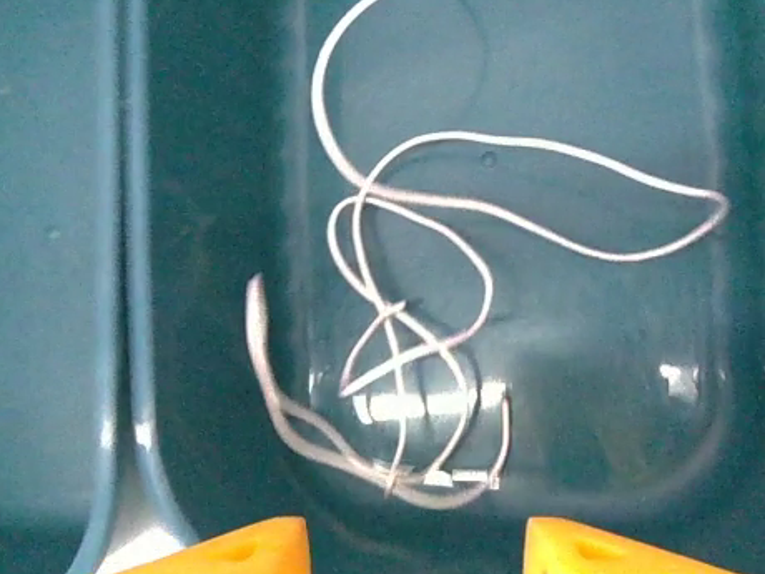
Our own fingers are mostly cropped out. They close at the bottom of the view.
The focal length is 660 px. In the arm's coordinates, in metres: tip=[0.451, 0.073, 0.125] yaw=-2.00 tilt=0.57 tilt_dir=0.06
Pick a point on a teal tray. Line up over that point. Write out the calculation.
Teal tray: pixel (669, 34)
Going straight down, the gripper lands at: (518, 437)
Offset right in the picture: about 0.046 m
Offset up in the picture: about 0.118 m
Picture right, in the arm's axes = (cos(yaw), sin(yaw)) = (cos(-2.00), sin(-2.00)) = (-0.416, -0.909)
Picture up, in the arm's axes = (-sin(yaw), cos(yaw)) = (0.909, -0.416)
Move = offset right * picture right + offset up * picture up = 0.046 * (-0.416, -0.909) + 0.118 * (0.909, -0.416) = (0.088, -0.091) m
Target = tip + move = (0.451, 0.073) + (0.088, -0.091) = (0.539, -0.018) m
Length of the move = sqrt(0.088^2 + (-0.091)^2) = 0.127 m
Lined up to begin with (within 0.02 m)? 0.127 >= 0.02, so no
